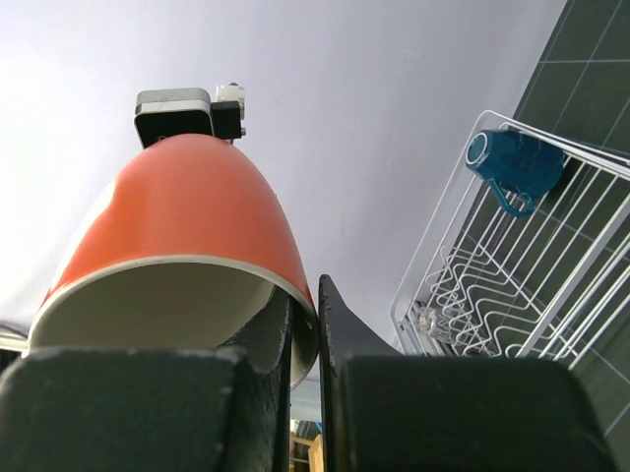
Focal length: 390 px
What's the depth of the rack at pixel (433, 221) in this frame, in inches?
~32.4 in
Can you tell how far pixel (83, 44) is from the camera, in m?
~0.644 m
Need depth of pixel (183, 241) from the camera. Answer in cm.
~9.9 cm
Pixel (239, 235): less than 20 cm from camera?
Yes
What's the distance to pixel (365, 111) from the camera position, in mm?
~725 mm
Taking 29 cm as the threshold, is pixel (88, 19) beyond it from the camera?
Yes
